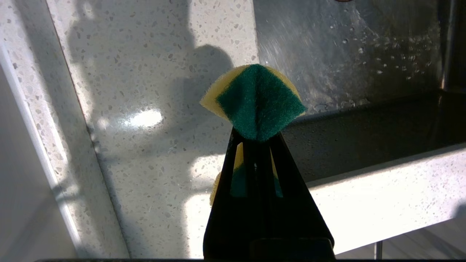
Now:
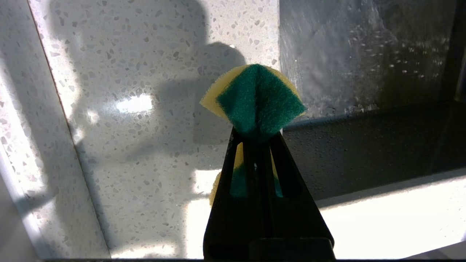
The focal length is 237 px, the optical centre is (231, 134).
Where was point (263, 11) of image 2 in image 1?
[240, 16]
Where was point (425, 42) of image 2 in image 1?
[409, 39]
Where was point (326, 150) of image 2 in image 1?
[317, 142]
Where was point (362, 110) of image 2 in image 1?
[353, 104]
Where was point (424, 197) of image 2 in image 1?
[407, 175]
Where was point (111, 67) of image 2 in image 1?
[118, 70]
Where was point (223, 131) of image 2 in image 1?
[214, 119]
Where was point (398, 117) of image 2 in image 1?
[388, 109]
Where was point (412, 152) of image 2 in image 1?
[398, 138]
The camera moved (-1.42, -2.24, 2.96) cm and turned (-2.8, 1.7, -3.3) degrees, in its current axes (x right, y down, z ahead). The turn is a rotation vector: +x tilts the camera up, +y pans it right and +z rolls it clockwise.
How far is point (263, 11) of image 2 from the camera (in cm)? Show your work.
In image 1: (240, 16)
Lens distortion: small
With the camera's turn undone = (240, 16) rotated by (2.8, -1.7, 3.3) degrees = (240, 2)
Parallax in x = 240 - 263 = -23 px
Pixels from centre = 240 - 231 = 9 px
Depth = (focal length * move right - pixels from centre * move ahead) / parallax = (237 * (-1.42) - 9 * 2.96) / (-23) = (-336.54 - 26.64) / (-23) = -363.18 / (-23) = 15.8 cm
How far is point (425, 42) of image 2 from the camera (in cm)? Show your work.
In image 1: (409, 39)
Lens distortion: too large to triangulate
Depth ~ 44.8 cm
